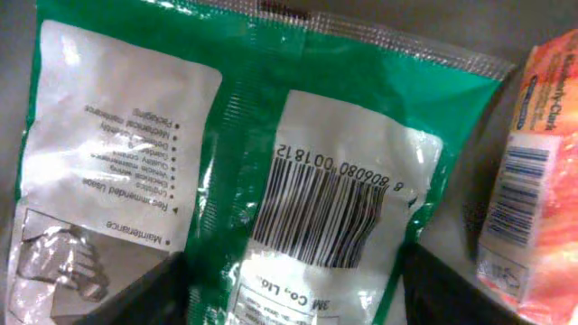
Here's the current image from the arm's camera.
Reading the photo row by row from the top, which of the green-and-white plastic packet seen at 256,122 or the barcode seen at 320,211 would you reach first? the green-and-white plastic packet
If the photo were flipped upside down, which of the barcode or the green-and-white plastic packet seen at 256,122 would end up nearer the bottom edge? the green-and-white plastic packet
